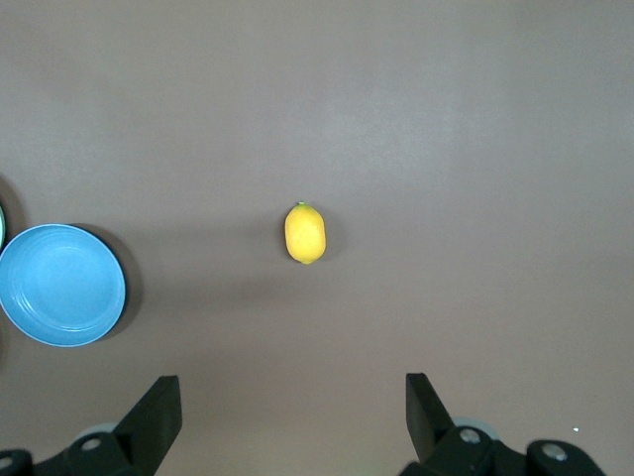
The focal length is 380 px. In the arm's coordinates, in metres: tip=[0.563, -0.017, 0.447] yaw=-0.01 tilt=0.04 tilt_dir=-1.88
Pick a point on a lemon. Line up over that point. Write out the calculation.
Lemon: at (304, 228)
Going straight down, the gripper lands at: (312, 240)
Error right in the image ≈ -0.011 m
Error up in the image ≈ 0.018 m
Image right, in the arm's axes = (cos(yaw), sin(yaw)) = (cos(-0.01), sin(-0.01)) = (1.000, -0.010)
Image up, in the arm's axes = (-sin(yaw), cos(yaw)) = (0.010, 1.000)
Move = error right × image right + error up × image up = -0.011 × (1.000, -0.010) + 0.018 × (0.010, 1.000) = (-0.011, 0.018) m
Goal = tip + move = (0.563, -0.017) + (-0.011, 0.018) = (0.552, 0.001) m
Distance to move = √((-0.011)² + 0.018²) = 0.021 m
Lined up already (within 0.02 m)? 0.021 ≥ 0.02, so no
